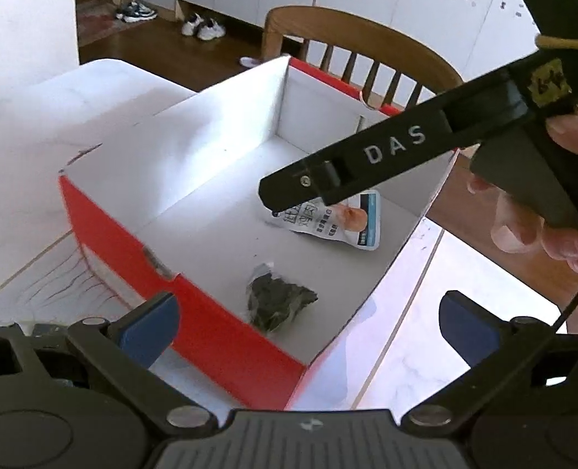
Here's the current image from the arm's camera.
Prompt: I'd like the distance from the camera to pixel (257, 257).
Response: Looks like 37.0 cm.

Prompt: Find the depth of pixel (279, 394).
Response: About 23.1 cm.

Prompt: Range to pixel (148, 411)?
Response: About 6.3 cm.

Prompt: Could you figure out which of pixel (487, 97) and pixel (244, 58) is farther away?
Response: Pixel (244, 58) sits farther back.

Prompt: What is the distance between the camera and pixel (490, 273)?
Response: 40.4 cm or so.

